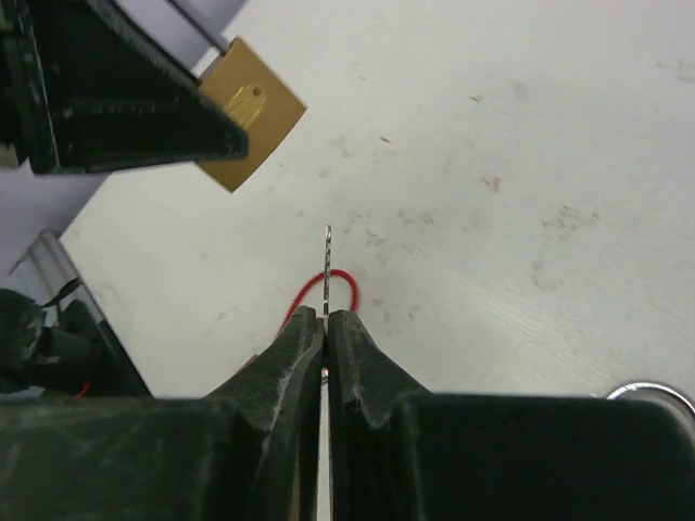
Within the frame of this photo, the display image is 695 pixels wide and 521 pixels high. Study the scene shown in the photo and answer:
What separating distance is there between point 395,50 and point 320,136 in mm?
124

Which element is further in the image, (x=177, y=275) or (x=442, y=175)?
(x=177, y=275)

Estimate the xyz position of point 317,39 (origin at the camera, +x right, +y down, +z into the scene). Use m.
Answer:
(-0.037, -0.275, 0.583)

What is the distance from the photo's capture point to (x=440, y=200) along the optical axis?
410 millimetres

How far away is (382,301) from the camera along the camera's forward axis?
15.64 inches

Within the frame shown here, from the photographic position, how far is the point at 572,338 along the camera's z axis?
31.9 cm

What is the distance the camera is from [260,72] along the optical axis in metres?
0.213

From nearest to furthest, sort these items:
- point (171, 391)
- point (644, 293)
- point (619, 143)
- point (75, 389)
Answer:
point (644, 293) < point (619, 143) < point (171, 391) < point (75, 389)

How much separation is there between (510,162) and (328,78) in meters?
0.254

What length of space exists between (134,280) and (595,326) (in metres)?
0.492

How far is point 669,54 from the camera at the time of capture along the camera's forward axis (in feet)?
1.202

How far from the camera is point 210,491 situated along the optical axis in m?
0.036

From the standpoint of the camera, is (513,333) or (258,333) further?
(258,333)

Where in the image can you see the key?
(328, 266)

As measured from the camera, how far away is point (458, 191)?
0.405 meters

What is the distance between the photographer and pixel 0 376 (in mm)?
427

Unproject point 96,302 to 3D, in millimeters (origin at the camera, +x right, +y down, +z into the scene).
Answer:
(-319, 53, 585)

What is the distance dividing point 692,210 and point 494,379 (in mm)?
173
